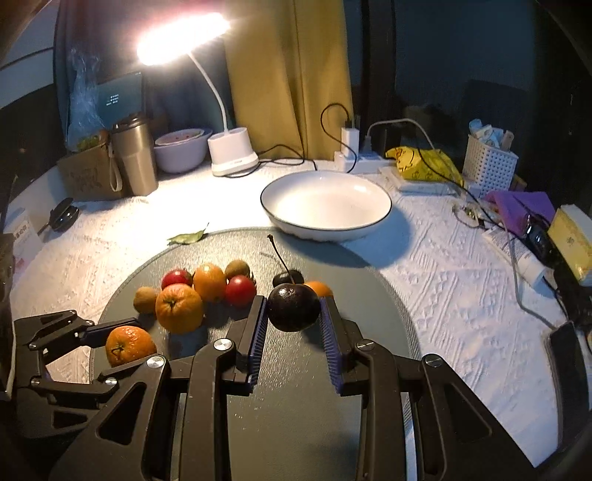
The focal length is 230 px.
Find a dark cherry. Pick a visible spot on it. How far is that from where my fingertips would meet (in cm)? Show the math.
Where the fingertips would meet: at (295, 304), depth ≈ 12.9 cm
Dark cherry: at (293, 307), depth ≈ 11.1 cm
Forward = object depth − fingertip depth = 11.1 − 12.9 = -1.8 cm
Right of the fingertips ≈ -0.1 cm
Down from the fingertips ≈ -0.4 cm
Total distance = √(forward² + right² + down²) = √((-1.8)² + (-0.1)² + (-0.4)²) = 1.8 cm
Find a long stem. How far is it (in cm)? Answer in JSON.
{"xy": [279, 255], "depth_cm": 25.4}
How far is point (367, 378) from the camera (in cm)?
6.4
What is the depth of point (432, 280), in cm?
21.4
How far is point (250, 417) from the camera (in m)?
0.123
